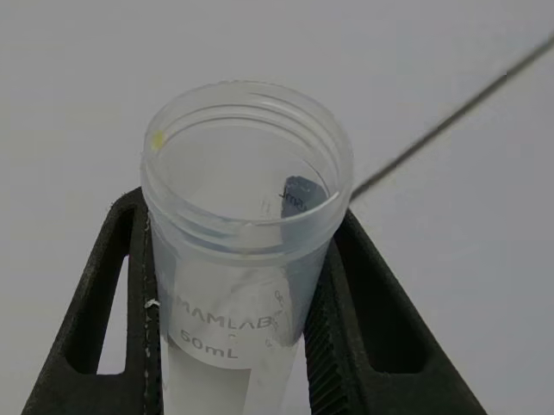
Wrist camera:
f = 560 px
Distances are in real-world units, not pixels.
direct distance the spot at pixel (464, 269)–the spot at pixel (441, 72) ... 3.7 inches
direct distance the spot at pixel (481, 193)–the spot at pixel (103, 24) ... 7.9 inches
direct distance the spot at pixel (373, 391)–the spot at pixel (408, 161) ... 7.6 inches
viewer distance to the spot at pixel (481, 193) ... 11.3 inches
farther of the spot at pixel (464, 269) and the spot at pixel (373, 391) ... the spot at pixel (464, 269)
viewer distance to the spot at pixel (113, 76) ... 10.9 inches
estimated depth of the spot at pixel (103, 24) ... 10.8 inches
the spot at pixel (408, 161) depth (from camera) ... 11.3 inches
